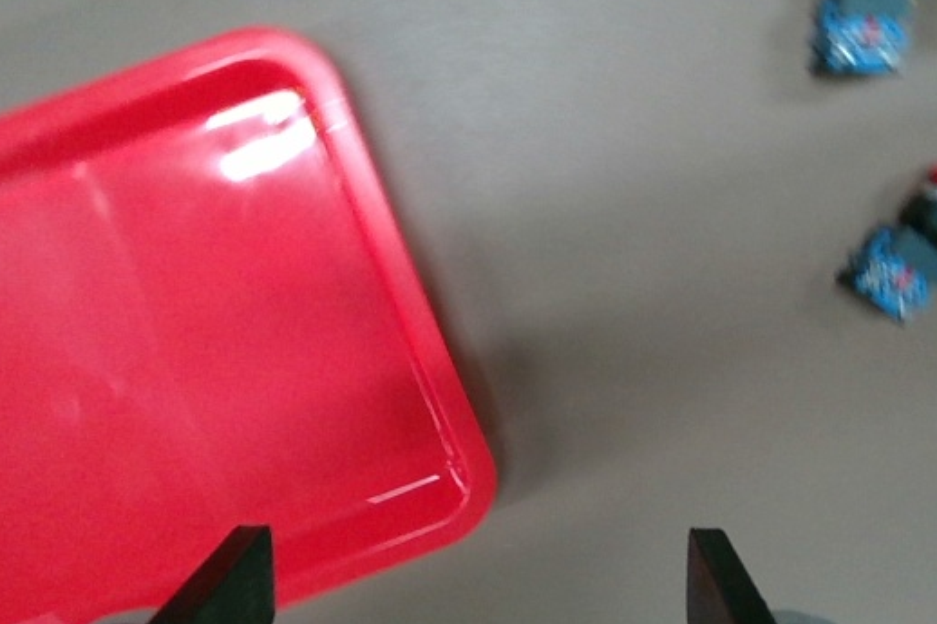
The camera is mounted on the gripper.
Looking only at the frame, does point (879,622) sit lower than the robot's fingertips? Yes.
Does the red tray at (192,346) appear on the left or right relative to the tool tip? For alignment with the red tray at (192,346), the direction of travel is left.
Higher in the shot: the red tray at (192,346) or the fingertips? The red tray at (192,346) is higher in the shot.
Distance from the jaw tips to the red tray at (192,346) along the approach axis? In the pointing direction, the distance still to close between the jaws and the red tray at (192,346) is 7 inches.
